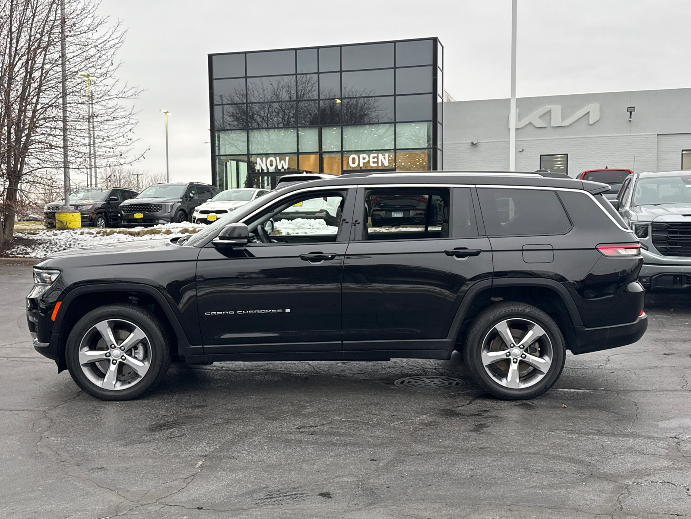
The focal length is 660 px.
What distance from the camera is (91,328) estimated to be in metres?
5.39

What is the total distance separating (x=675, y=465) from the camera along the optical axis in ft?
13.3

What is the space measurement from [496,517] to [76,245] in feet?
55.4

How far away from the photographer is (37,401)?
5.51m

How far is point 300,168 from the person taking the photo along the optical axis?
34875 millimetres

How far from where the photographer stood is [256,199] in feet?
18.9

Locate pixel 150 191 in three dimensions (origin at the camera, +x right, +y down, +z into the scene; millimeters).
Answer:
(-7309, -2550, 24875)

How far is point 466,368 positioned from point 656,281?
4184 mm

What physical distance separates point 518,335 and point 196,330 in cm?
264

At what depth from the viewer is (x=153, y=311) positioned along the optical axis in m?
5.58

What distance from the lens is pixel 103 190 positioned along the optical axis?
27.4 meters

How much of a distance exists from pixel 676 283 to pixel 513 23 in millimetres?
14411

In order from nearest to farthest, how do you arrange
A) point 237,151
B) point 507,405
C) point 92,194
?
point 507,405, point 92,194, point 237,151

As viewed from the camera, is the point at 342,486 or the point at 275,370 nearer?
the point at 342,486

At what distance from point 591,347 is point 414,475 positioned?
231cm

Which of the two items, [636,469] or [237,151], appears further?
[237,151]

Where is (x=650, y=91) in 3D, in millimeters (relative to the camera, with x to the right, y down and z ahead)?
(15373, -8432, 33438)

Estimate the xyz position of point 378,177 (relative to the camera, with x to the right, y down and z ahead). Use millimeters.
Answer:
(272, -678, 5527)

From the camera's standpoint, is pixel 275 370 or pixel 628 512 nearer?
pixel 628 512

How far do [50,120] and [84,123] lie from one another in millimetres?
905

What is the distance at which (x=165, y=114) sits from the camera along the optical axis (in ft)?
202

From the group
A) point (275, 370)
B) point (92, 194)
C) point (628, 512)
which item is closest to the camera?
point (628, 512)

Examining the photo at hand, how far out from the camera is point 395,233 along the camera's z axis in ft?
18.1
